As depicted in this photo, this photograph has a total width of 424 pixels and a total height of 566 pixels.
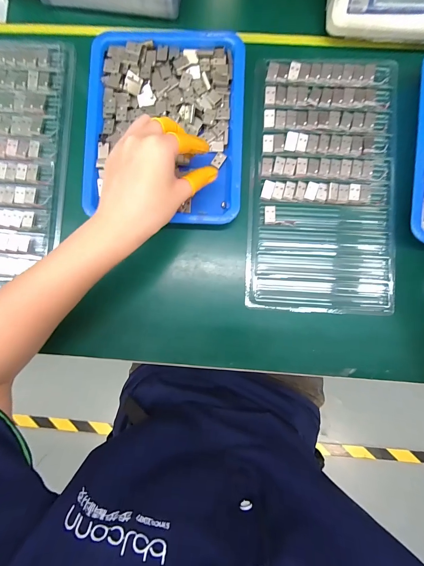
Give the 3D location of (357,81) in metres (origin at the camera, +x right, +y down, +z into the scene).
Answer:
(0.168, -0.233, 0.310)

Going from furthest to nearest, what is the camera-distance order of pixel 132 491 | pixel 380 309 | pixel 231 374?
pixel 231 374 > pixel 380 309 > pixel 132 491

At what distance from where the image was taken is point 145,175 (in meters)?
0.22

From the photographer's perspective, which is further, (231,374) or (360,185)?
(231,374)

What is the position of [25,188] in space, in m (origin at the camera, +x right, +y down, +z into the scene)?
(-0.220, -0.111, 0.316)

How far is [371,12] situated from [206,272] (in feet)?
1.08

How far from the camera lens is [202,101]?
30.5 cm

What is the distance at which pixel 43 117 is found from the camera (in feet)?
1.05

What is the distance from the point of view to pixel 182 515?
21.5 centimetres

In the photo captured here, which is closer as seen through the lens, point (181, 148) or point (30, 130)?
point (181, 148)

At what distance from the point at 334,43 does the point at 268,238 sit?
23.5cm

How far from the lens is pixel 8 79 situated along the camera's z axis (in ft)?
1.05

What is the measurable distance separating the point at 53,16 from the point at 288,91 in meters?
0.30

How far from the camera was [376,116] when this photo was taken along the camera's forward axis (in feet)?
1.01

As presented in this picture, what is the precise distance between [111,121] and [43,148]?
8.9 centimetres

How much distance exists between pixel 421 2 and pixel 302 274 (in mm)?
307

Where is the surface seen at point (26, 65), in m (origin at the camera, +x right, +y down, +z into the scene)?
(-0.222, -0.260, 0.320)

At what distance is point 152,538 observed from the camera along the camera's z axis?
19.5 centimetres

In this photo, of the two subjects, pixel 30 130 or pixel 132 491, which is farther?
pixel 30 130

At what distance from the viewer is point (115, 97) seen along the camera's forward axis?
1.004ft

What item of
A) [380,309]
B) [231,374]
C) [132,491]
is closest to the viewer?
[132,491]

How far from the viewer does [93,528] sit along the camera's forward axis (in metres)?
0.19

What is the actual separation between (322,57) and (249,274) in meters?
0.28
